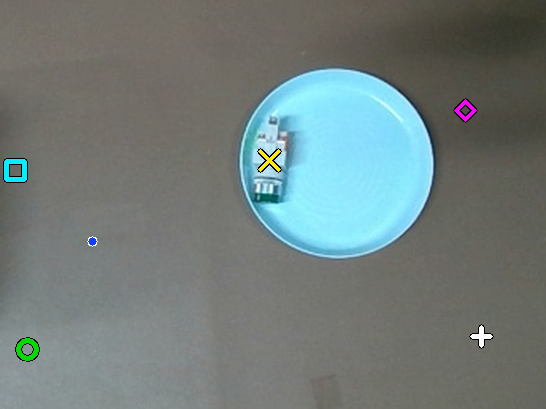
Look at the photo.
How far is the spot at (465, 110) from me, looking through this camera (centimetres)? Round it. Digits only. 60
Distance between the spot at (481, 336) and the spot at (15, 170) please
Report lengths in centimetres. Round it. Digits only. 47
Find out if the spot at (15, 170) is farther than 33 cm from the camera yes
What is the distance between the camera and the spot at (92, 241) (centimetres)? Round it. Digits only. 60
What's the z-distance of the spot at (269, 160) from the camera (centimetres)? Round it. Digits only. 57
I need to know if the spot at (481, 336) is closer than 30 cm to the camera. no
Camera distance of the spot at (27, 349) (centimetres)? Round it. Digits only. 59
